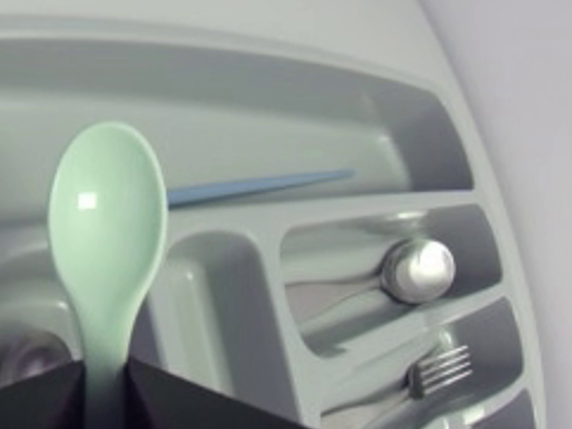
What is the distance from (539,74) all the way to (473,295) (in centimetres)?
38.8

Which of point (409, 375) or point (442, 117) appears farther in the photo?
point (442, 117)

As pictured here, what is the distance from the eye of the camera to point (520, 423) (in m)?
0.349

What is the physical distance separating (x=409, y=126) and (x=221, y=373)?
260mm

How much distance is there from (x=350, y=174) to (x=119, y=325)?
27.5cm

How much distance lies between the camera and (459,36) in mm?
654

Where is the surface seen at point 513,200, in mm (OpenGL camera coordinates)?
(283, 18, -620)

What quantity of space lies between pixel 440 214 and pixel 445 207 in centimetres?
2.0

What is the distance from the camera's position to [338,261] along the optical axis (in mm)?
313

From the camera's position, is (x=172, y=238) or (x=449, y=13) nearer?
(x=172, y=238)

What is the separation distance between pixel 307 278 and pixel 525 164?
0.437 meters

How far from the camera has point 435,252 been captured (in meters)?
0.352

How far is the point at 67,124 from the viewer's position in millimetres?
212

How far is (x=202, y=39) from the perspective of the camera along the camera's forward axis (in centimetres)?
22.7

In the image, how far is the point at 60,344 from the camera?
0.161 metres

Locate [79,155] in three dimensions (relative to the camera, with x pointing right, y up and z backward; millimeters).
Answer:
(-39, 12, -98)

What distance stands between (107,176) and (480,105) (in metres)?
0.626

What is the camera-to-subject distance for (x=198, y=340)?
21.0 centimetres

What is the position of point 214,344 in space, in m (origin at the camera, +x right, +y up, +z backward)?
(-0.027, -0.053, -0.212)

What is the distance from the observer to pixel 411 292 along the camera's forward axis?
0.344 metres

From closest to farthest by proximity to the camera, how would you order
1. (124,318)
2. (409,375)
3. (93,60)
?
(124,318) < (93,60) < (409,375)

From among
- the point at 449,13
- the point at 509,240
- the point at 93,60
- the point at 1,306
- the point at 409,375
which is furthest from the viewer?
the point at 449,13

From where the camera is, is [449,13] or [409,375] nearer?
[409,375]
